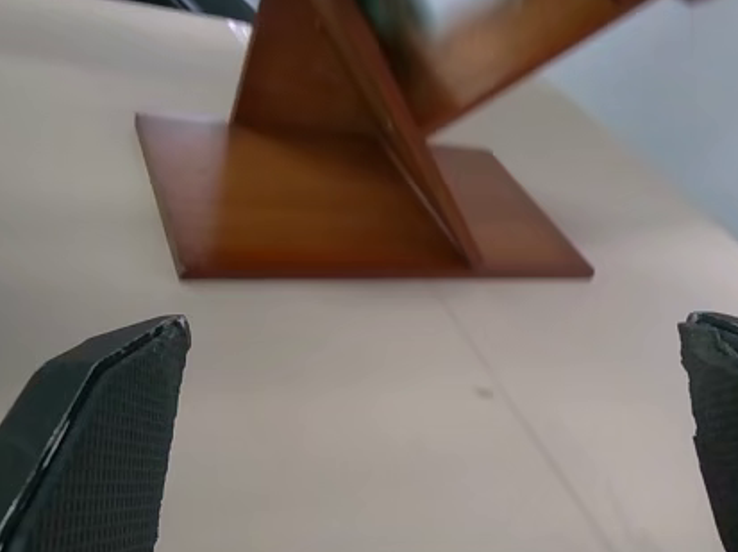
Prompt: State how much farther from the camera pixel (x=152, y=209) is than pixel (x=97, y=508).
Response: Estimated 13.0 inches.

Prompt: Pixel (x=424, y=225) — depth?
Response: It's 18.1 inches away.

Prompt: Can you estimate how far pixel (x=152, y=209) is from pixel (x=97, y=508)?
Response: Around 13.7 inches.

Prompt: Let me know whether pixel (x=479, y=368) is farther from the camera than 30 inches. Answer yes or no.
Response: no

